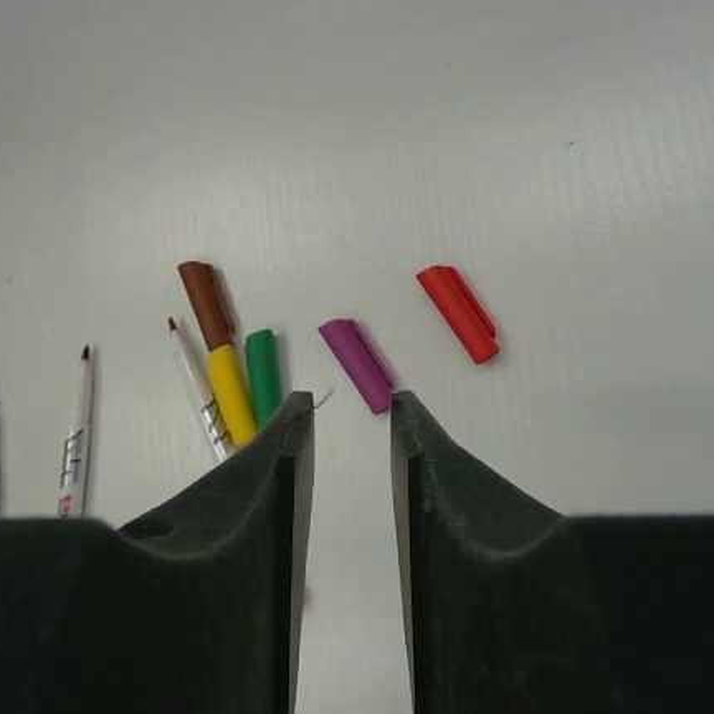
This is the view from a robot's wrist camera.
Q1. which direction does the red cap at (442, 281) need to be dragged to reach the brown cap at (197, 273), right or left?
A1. Left

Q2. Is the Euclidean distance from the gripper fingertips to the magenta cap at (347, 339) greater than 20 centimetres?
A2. Nope

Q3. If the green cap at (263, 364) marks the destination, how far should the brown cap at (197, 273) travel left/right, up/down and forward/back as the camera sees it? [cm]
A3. 3.0 centimetres right; 3.9 centimetres down; 1.3 centimetres back

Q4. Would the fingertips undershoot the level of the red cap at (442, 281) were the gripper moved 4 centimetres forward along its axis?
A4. Yep

